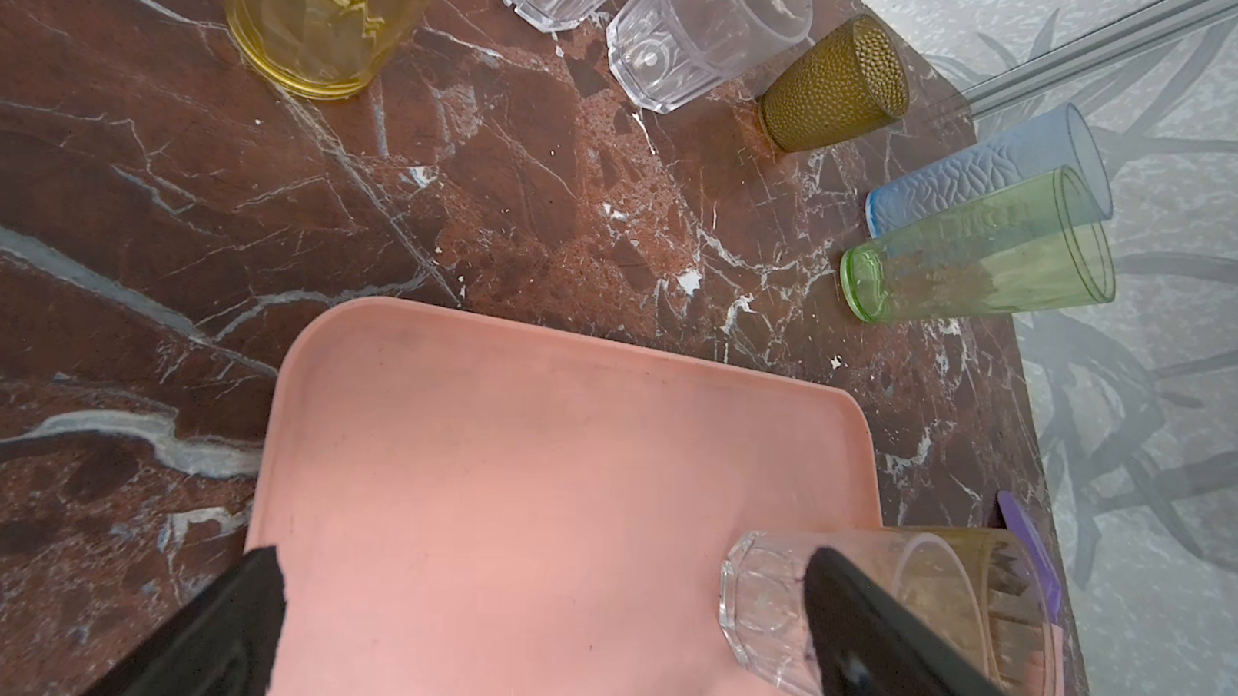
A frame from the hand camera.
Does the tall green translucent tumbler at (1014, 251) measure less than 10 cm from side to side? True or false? True
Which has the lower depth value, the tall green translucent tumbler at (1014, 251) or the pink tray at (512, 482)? The pink tray
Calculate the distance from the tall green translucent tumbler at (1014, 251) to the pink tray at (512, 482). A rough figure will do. 34 cm
